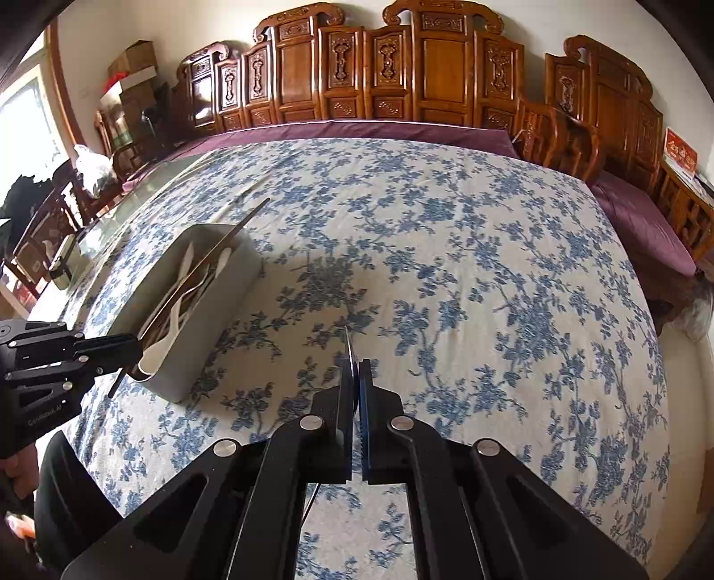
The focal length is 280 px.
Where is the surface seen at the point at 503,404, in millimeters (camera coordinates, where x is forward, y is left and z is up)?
(199, -126, -88)

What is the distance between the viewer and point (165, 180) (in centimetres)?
62.9

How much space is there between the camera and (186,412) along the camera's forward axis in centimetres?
21.6

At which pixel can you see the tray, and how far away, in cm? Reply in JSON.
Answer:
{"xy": [210, 339], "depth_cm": 25.0}

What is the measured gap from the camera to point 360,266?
1.018 ft

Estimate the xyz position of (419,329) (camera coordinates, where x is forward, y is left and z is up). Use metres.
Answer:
(0.254, -0.060, -0.027)

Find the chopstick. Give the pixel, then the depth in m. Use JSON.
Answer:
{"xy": [210, 259], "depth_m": 0.307}

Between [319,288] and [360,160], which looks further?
[360,160]

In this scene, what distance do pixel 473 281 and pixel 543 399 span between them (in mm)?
148

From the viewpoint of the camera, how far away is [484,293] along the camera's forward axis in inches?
10.67

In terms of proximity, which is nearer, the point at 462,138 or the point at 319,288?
the point at 319,288

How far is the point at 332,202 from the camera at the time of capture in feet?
1.316

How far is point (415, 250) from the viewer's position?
319mm

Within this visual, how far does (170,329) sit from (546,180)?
68.3cm

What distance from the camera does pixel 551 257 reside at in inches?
11.65

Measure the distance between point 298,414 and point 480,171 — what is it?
19.67 inches

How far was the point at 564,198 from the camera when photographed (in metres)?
0.386

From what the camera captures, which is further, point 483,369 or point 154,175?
point 154,175

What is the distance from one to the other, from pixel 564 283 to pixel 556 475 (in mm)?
226
